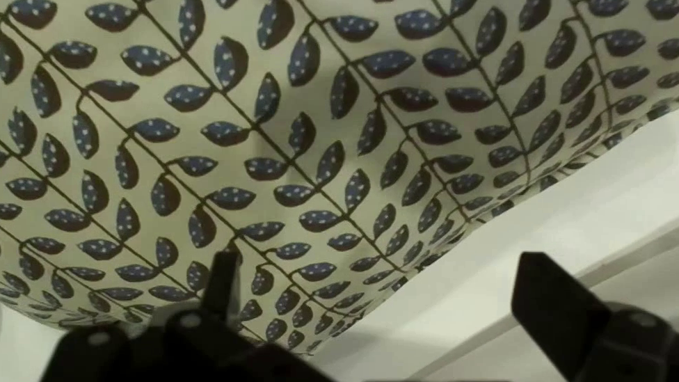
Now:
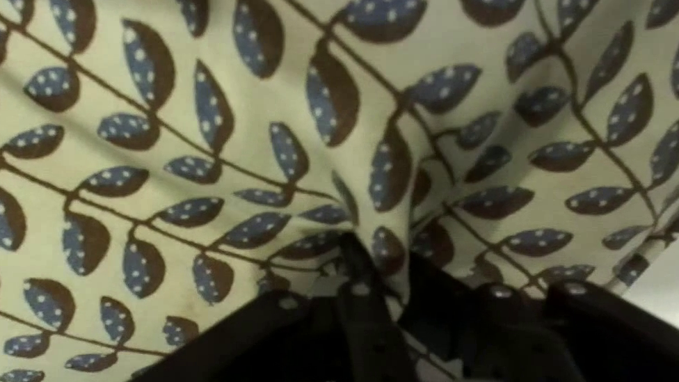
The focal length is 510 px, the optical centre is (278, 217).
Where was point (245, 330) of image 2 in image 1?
on the gripper
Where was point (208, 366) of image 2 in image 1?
on the gripper
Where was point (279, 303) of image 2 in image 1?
on the gripper
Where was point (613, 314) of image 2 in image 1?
on the gripper
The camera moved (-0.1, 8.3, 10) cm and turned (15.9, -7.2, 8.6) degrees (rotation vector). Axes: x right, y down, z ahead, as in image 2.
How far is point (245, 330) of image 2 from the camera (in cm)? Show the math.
Same point in image 1: it moves with the camera, so can't triangulate
Estimated depth ≈ 11.0 cm
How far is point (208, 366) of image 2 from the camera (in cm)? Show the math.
Same point in image 1: it moves with the camera, so can't triangulate
Estimated depth ≈ 9.8 cm
